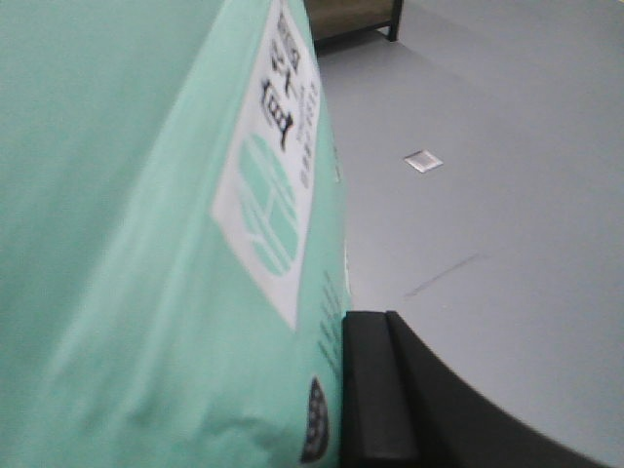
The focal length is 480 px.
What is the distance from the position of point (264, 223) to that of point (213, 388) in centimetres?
3.9

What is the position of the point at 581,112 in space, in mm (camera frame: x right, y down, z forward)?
(1208, -473, 2176)

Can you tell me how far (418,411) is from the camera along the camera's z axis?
0.084 m

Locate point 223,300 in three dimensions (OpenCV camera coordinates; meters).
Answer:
(-0.015, 0.014, 0.084)

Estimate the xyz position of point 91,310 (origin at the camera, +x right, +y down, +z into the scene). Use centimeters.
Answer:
(-3.1, 1.3, 7.0)

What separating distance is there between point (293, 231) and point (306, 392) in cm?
4.1

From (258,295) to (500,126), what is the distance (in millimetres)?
2170

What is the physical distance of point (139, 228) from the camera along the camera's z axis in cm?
8.0

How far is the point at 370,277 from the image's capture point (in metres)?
1.423

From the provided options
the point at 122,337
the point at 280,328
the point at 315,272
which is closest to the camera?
the point at 122,337

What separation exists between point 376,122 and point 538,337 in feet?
3.564

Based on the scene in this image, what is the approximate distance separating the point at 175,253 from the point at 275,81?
68mm

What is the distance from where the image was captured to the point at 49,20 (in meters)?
0.153

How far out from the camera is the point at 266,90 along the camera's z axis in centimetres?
12.4

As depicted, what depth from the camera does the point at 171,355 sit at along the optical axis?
0.236 feet

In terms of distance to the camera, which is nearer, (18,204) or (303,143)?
(18,204)

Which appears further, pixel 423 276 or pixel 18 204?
pixel 423 276

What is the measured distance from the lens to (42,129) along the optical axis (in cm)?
11.6

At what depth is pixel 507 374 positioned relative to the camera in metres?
1.226

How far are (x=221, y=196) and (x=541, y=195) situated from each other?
1.850 meters

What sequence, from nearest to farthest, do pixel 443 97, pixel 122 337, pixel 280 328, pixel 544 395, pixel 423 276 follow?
pixel 122 337, pixel 280 328, pixel 544 395, pixel 423 276, pixel 443 97

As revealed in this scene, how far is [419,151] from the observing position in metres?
1.898
